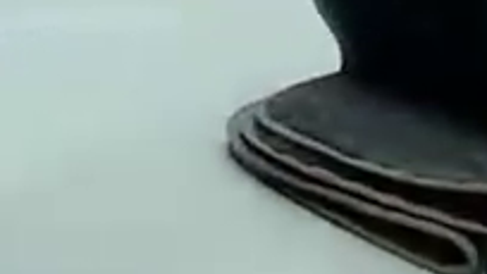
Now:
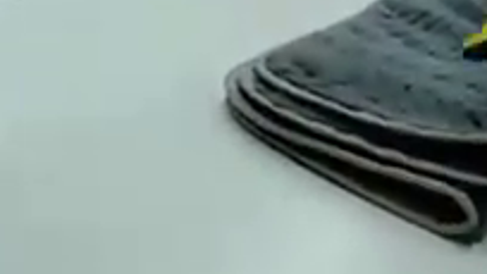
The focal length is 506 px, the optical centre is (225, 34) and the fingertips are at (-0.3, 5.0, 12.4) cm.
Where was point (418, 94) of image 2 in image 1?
[417, 143]
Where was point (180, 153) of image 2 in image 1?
[185, 192]
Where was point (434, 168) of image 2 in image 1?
[434, 214]
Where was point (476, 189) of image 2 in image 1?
[475, 235]
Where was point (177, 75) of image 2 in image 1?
[181, 116]
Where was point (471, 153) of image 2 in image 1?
[469, 201]
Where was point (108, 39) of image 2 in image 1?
[116, 76]
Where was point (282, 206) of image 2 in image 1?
[284, 245]
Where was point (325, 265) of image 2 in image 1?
out of view
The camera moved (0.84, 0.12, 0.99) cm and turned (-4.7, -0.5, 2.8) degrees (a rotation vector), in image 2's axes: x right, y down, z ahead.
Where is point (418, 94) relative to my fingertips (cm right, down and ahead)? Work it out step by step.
Match in image 1: (417, 143)
Lens distortion: too large to triangulate
Depth ≈ 25.9 cm
Right of the camera ≈ 10.5 cm
Down from the camera ≈ 3.3 cm
Offset = (right, down, depth) - fingertips = (10.5, 3.3, 25.9) - (-0.3, 5.0, 12.4) = (10.8, -1.7, 13.5) cm
If I closed now, would that point be between the fingertips? no
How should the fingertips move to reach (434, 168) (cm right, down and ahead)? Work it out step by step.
Match in image 1: (434, 214)
Lens distortion: too large to triangulate
Depth ≈ 20.4 cm
Right of the camera ≈ 9.2 cm
Down from the camera ≈ 5.9 cm
Offset = (right, down, depth) - fingertips = (9.2, 5.9, 20.4) - (-0.3, 5.0, 12.4) = (9.5, 0.9, 8.0) cm
If I closed now, would that point be between the fingertips? no
